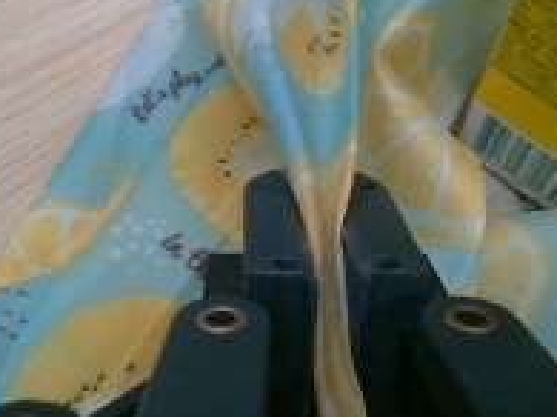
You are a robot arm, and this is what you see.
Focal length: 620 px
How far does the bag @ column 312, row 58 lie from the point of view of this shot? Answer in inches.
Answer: Approximately 4 in.
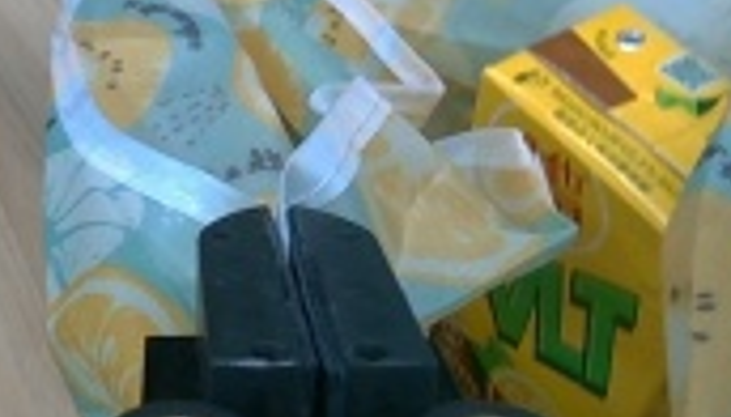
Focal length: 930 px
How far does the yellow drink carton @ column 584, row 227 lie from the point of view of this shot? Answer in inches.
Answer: Approximately 8 in.
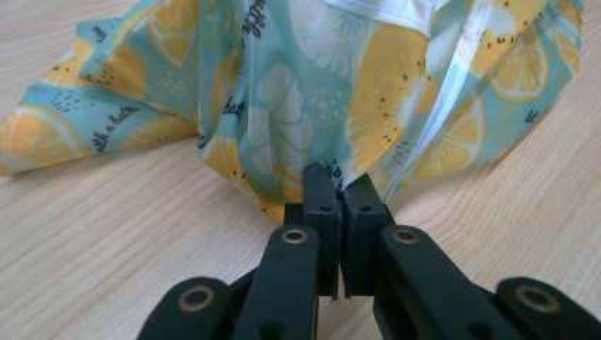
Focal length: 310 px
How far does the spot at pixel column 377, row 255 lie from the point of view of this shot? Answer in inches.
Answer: Approximately 3 in.
